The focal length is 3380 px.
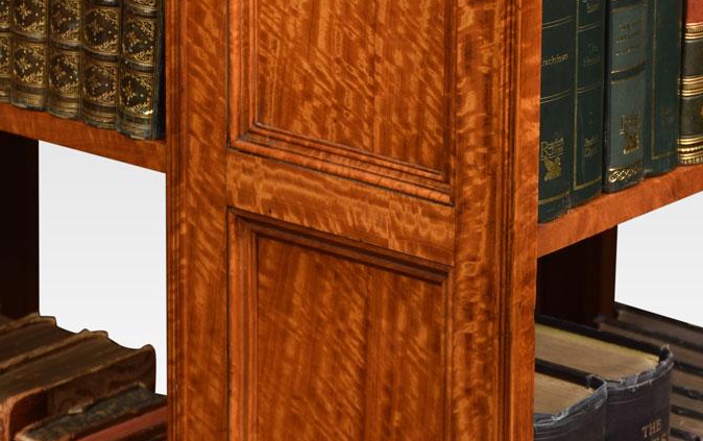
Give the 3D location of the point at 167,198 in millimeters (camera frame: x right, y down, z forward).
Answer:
(-187, -22, 3451)

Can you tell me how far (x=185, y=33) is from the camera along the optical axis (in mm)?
3374

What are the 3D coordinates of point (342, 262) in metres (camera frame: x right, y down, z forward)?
(-0.01, 0.04, 3.33)

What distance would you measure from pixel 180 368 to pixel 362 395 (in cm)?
23

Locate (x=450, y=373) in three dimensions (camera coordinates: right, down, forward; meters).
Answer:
(0.10, 0.15, 3.26)

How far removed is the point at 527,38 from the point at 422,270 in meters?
0.26

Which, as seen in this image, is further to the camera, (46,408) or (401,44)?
(46,408)

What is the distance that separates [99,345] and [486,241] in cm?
87

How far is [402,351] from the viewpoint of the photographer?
3302mm

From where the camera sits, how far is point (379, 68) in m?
3.24

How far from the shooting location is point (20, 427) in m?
3.77

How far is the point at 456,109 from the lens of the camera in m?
3.19

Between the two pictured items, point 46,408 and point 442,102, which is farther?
point 46,408

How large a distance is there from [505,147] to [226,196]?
0.35 m

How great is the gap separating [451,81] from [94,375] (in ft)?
2.74

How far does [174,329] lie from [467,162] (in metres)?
0.44

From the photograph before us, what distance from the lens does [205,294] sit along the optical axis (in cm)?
343

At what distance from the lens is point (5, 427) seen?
3.74 metres

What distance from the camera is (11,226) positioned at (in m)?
4.22

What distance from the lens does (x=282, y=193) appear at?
3347 mm
